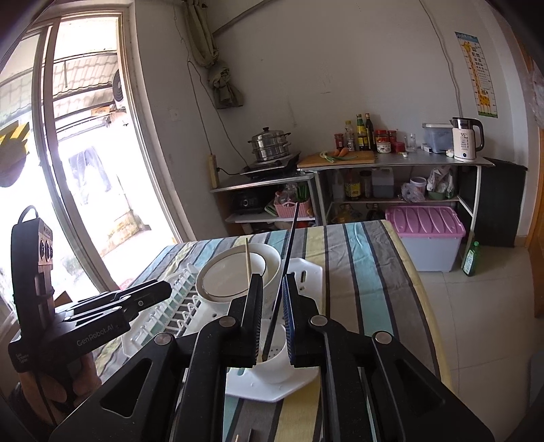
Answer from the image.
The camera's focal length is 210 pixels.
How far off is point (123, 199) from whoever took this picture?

2.36 m

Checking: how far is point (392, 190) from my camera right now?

1.14 m

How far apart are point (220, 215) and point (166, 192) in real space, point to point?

0.42 m

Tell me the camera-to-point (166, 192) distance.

1.10 m

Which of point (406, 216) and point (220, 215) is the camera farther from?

point (220, 215)

